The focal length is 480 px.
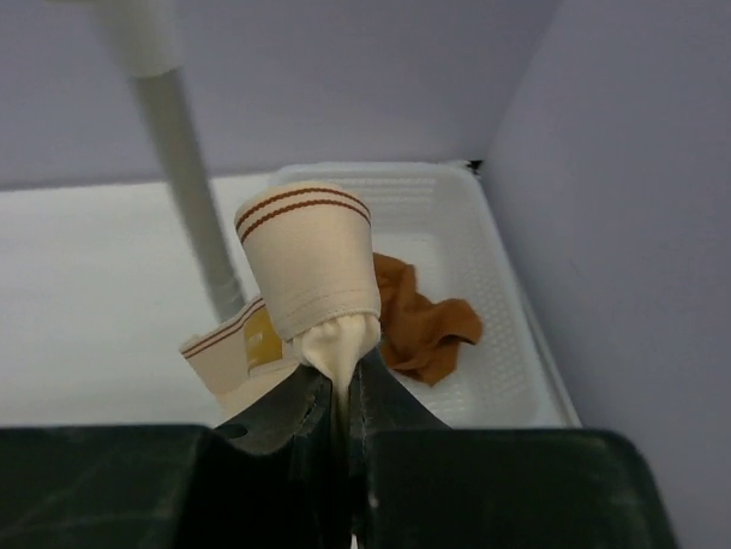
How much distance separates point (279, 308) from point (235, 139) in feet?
1.890

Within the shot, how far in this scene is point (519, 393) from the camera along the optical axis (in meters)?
0.499

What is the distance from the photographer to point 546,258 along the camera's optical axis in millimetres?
641

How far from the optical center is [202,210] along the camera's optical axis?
233mm

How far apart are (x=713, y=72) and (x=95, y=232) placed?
2.260ft

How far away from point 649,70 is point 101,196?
671 millimetres

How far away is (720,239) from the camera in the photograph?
0.403 metres

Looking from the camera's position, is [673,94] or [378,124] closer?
[673,94]

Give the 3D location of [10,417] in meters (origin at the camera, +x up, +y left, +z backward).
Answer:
(-0.148, 0.368, -0.482)

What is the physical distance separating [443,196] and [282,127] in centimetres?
23.7

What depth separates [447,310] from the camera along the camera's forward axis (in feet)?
1.772

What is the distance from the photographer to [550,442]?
0.108ft

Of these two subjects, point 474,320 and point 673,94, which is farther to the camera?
point 474,320

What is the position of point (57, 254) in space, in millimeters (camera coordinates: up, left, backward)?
(26, 387, -588)

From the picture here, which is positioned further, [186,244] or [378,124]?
[378,124]

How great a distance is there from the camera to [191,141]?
20.0 centimetres

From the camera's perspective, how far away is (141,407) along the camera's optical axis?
0.508 m
